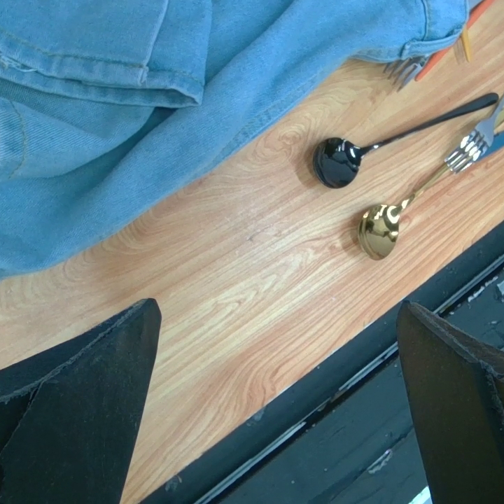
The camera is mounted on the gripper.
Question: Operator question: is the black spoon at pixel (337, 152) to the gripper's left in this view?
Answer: no

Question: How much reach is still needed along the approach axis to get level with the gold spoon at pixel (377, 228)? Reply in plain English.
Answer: Close to 17 centimeters.

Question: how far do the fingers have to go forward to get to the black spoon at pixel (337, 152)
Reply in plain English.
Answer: About 20 centimeters.

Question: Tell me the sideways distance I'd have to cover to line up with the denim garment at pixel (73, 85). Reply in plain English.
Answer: 13 centimeters left or so.

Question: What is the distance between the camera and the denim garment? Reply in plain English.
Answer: The camera is 28 centimeters from the denim garment.

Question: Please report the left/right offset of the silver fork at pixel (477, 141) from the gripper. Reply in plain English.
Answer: Probably 17 centimeters right.

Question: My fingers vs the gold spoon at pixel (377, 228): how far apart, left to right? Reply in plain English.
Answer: Estimate: 8 centimeters right.

